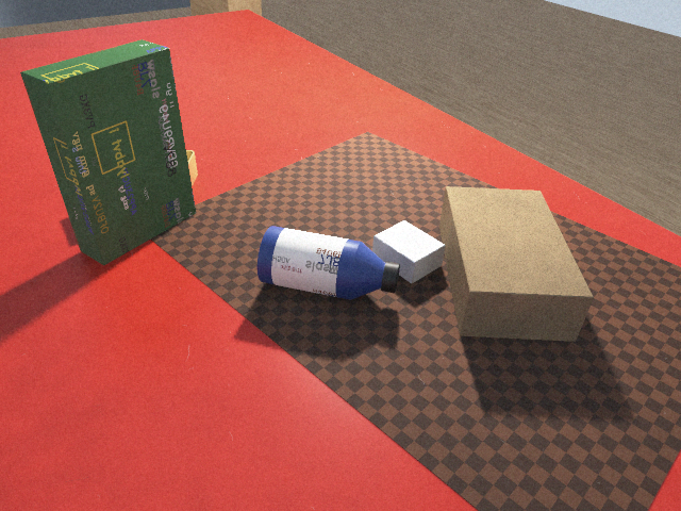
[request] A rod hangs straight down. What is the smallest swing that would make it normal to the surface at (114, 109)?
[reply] around 90 degrees
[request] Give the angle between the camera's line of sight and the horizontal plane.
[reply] around 38 degrees
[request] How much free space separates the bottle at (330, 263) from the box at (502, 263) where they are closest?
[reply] around 5.7 cm
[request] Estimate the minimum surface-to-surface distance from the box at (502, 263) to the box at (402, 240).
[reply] around 0.5 cm
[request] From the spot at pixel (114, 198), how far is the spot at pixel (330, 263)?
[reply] around 23.9 cm
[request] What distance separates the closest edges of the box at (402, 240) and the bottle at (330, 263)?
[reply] around 2.0 cm
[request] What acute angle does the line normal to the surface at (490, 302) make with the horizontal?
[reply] around 0 degrees
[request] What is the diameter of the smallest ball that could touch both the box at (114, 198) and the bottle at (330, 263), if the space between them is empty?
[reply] around 14.2 cm
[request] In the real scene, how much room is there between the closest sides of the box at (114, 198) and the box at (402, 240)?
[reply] around 22.9 cm
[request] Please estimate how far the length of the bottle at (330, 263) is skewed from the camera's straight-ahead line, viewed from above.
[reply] around 76 degrees
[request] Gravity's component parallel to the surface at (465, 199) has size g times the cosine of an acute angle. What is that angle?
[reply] around 90 degrees
